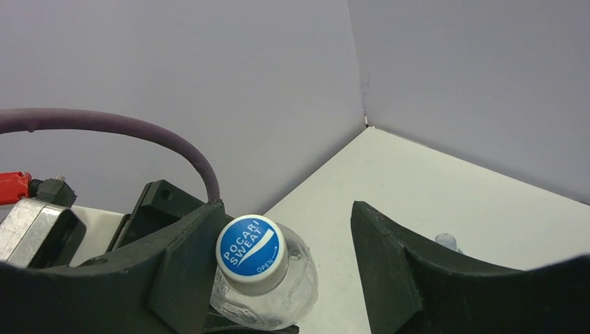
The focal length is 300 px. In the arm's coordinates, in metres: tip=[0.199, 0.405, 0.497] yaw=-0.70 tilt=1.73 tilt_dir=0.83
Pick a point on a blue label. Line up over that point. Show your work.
Blue label: pixel (248, 248)
Where the gripper would land: (317, 276)
Gap right in the picture ≈ -0.013 m
Gap up in the picture ≈ -0.029 m (measured in the arm's xy plane; from this camera angle, the point appears above the landing spot)
Picture right, in the arm's axes = (cos(yaw), sin(yaw)) = (cos(-0.70), sin(-0.70)) = (0.765, -0.644)
Picture up, in the arm's axes = (-sin(yaw), cos(yaw)) = (0.644, 0.765)
Move = gap right * picture right + gap up * picture up = -0.013 * (0.765, -0.644) + (-0.029) * (0.644, 0.765) = (-0.029, -0.014) m
New position = tip + move = (0.199, 0.405) + (-0.029, -0.014) = (0.170, 0.391) m
Distance to move = sqrt((-0.029)^2 + (-0.014)^2) = 0.032 m
Lined up to begin with (within 0.02 m)? 0.032 >= 0.02, so no
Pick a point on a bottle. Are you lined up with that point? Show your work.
Bottle: pixel (265, 284)
Where the gripper would land: (317, 276)
Gap right in the picture ≈ -0.010 m
Gap up in the picture ≈ -0.039 m
Picture right, in the arm's axes = (cos(yaw), sin(yaw)) = (cos(-0.70), sin(-0.70)) = (0.765, -0.644)
Picture up, in the arm's axes = (-sin(yaw), cos(yaw)) = (0.644, 0.765)
Move = gap right * picture right + gap up * picture up = -0.010 * (0.765, -0.644) + (-0.039) * (0.644, 0.765) = (-0.033, -0.023) m
New position = tip + move = (0.199, 0.405) + (-0.033, -0.023) = (0.166, 0.382) m
Distance to move = sqrt((-0.033)^2 + (-0.023)^2) = 0.040 m
Lined up (within 0.02 m)? 0.040 >= 0.02, so no
